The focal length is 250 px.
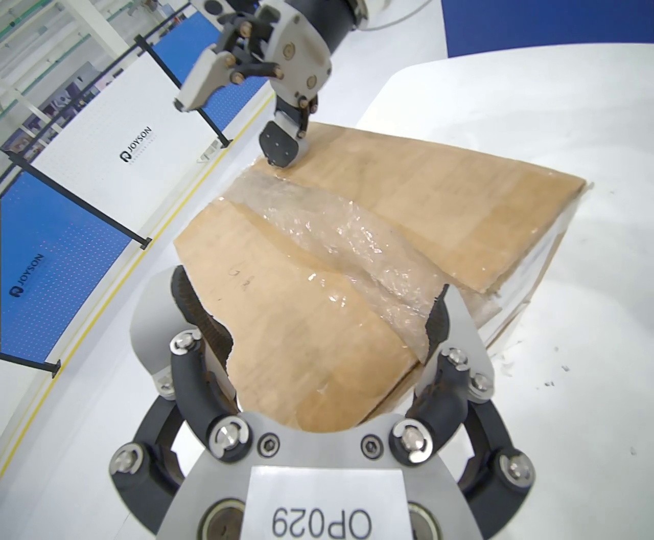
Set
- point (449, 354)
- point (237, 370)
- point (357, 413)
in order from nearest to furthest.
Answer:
point (449, 354) < point (357, 413) < point (237, 370)

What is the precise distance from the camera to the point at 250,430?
0.198 feet

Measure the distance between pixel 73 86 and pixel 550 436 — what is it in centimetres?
523.8

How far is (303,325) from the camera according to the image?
158 mm

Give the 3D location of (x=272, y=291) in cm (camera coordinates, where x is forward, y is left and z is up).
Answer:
(18.7, 3.5, -1.2)

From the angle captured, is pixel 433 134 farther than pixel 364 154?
Yes

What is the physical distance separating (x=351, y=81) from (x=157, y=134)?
189.4 cm

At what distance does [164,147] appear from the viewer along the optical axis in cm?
231.3

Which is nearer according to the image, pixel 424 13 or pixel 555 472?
pixel 555 472

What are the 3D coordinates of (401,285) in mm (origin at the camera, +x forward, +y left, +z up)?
(137, -47, -5)

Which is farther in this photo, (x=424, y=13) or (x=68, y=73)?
(x=68, y=73)

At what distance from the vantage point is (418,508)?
0.049m

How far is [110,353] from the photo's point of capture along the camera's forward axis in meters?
1.732

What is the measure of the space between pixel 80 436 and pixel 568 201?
7.719 feet

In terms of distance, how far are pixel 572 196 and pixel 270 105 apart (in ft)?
11.177

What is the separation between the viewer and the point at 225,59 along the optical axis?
0.553 feet

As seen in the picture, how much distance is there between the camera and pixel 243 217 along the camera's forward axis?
25.8 centimetres

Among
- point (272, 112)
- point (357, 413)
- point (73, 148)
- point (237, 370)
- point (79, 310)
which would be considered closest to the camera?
point (357, 413)

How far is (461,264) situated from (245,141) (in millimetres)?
2966

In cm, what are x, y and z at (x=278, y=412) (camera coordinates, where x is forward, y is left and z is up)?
(13.6, 2.2, -7.7)

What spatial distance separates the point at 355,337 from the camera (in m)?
0.138

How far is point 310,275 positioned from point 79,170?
8.914ft

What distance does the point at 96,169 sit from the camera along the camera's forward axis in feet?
6.413
